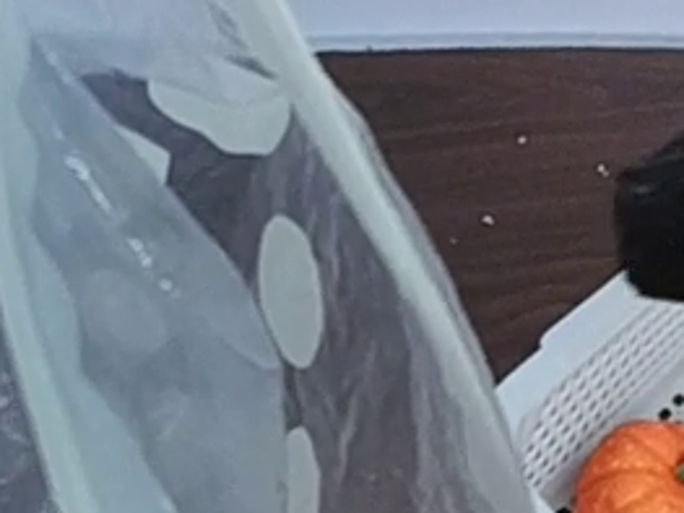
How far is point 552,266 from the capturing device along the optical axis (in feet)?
1.648

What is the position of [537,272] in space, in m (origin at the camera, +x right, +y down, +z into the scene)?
(0.113, 0.008, 0.498)

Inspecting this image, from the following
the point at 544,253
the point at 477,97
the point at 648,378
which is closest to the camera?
the point at 648,378

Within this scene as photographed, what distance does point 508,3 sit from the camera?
64.4cm

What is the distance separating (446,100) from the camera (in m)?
0.582

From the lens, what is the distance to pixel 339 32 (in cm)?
60.7

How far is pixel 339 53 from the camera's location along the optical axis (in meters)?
0.592

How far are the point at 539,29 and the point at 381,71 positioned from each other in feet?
0.542

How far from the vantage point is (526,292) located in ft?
1.592

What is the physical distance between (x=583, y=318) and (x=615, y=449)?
0.068 meters

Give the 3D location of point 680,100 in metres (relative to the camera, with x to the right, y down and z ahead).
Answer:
(0.271, -0.125, 0.660)

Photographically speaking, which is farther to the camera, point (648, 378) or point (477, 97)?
point (477, 97)

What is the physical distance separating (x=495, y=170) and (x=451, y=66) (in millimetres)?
103

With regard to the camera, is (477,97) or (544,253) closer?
(544,253)

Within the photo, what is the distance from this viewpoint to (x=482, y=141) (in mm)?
561

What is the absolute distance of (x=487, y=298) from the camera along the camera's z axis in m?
0.475

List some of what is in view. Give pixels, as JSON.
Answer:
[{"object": "pale zipper strip", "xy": [92, 462]}]

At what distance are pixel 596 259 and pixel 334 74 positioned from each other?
20.6 cm
